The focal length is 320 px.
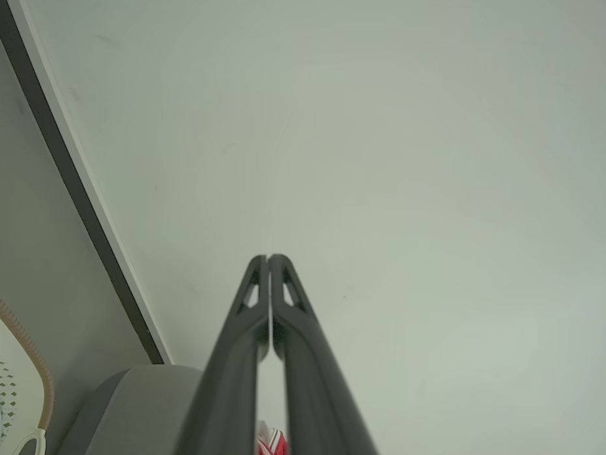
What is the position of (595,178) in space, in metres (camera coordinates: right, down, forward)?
(0.578, -0.096, 0.684)

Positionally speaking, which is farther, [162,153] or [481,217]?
[481,217]

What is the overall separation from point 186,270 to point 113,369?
317 mm

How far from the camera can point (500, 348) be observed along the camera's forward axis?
0.914 meters

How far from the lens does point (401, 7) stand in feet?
1.747

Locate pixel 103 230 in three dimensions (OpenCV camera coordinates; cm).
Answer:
(-45.8, 0.6, 68.1)

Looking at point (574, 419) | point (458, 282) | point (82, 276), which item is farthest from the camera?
point (574, 419)

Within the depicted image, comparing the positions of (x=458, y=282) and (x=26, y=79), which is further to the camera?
(x=458, y=282)

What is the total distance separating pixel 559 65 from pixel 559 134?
0.122 meters

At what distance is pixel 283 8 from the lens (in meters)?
0.521

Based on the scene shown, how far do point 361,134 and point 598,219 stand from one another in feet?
1.797

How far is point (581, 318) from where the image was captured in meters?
0.865

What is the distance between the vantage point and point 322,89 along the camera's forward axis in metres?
0.583

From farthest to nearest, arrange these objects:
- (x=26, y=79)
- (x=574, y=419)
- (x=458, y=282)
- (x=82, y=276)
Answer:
1. (x=574, y=419)
2. (x=458, y=282)
3. (x=82, y=276)
4. (x=26, y=79)

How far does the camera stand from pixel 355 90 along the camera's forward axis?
23.16 inches

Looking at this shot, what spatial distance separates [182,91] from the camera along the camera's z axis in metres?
0.567

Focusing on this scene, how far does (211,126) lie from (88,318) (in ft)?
1.699

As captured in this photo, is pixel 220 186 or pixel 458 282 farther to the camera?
pixel 458 282

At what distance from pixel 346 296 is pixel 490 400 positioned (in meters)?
0.639

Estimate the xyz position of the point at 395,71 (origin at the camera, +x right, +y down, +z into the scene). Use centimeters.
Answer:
(15.8, -26.8, 57.7)

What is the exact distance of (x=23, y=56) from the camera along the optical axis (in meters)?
0.509

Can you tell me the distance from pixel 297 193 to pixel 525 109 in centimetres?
43.6

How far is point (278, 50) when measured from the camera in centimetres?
54.8
